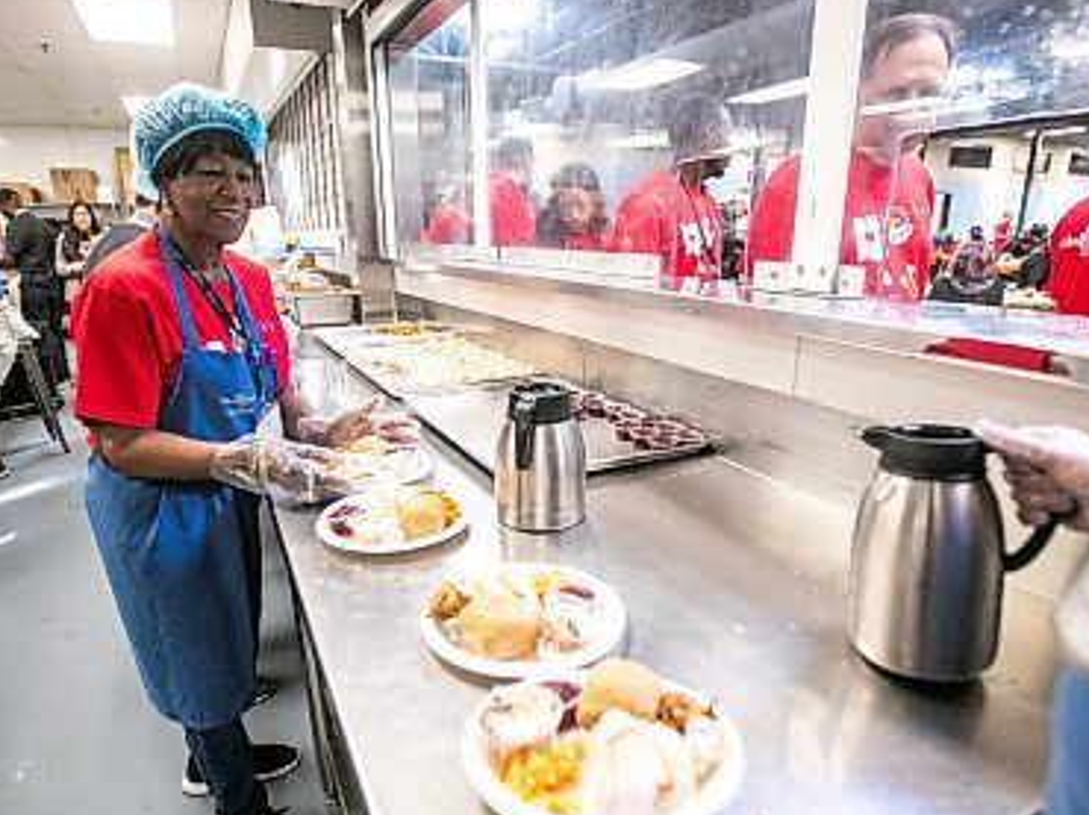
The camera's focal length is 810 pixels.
Query: From this vantage point, how far off is the white latex glove at pixel (1069, 475) in mm?
Result: I'd estimate 789 mm.
Query: Determine the distance from the white latex glove at pixel (1069, 475) to the spot at pixel (919, 669). (in mm)
Result: ~262 mm
Query: distance camera the plate of food at pixel (601, 748)
(in mm)
Result: Depth: 736 mm.
Query: Depth reading at the stainless steel carafe at pixel (931, 554) in mm?
Result: About 857 mm.
Query: How distant is the stainless steel carafe at pixel (931, 554) from the plate of food at pixel (601, 748) in mm?
Result: roughly 411 mm
Query: For this image, determine the depth of the spot at pixel (919, 669). (in mm)
Result: It's about 890 mm away.
Query: Is the black carafe lid at pixel (928, 451) nearer than 420 mm to the camera or not?
Result: nope
